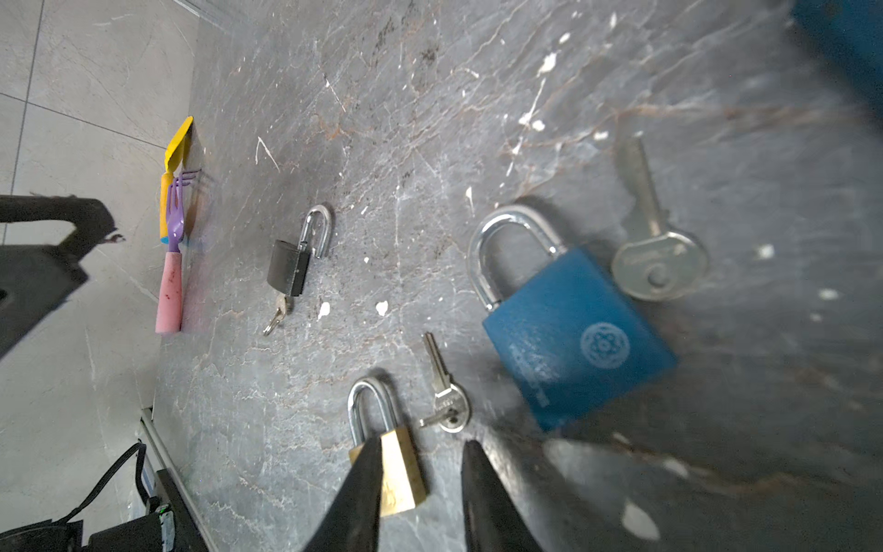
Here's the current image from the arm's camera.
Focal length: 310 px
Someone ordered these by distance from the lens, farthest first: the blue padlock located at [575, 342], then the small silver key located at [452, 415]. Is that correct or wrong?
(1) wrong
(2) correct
(1) wrong
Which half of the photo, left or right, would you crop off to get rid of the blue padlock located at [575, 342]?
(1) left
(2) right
(2) right
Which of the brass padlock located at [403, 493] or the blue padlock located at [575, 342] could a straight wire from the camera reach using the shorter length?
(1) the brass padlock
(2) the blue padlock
(2) the blue padlock
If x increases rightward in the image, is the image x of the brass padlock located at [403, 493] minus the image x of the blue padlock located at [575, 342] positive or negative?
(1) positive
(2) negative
(2) negative
